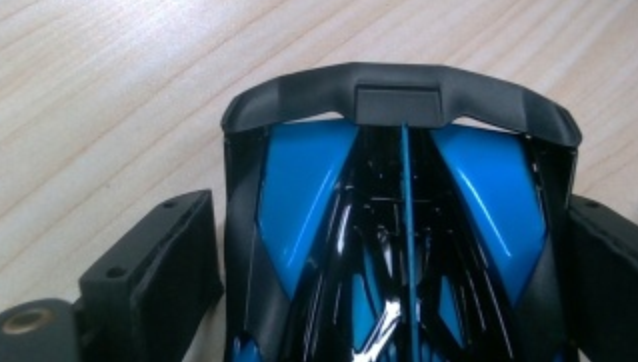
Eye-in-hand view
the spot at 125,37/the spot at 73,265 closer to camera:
The spot at 73,265
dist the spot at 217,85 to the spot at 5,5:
3 in
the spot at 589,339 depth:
3 in
